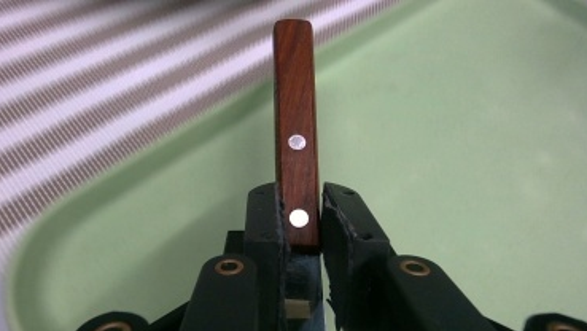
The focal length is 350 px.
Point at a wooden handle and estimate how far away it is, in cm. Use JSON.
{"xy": [291, 34], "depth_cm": 11.8}
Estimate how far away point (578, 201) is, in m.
0.171
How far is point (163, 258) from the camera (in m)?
0.129
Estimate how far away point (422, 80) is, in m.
0.196
